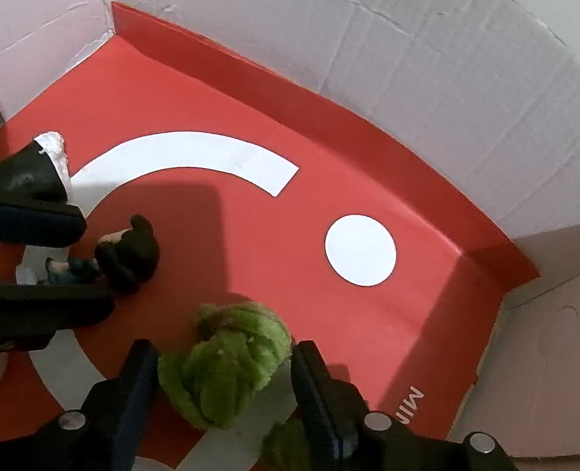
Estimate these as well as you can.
(1) In this image, is the spot at pixel [44, 401] over 20 cm away from the camera?
Solution: nope
(2) Give the depth of the spot at pixel [467, 126] relative to the camera.
Solution: approx. 14.0 cm
(3) Which one is more distant from the lens: the spot at pixel [312, 399] or the spot at pixel [215, 102]?
Solution: the spot at pixel [215, 102]
(4) Out of the spot at pixel [59, 394] and the spot at pixel [505, 245], which one is the farther away?
Solution: the spot at pixel [505, 245]
(5) Give me the depth of the spot at pixel [235, 468].
Solution: approx. 10.7 cm
(6) How distant is the spot at pixel [467, 126] from the spot at pixel [44, 401]?
Solution: approx. 20.6 cm
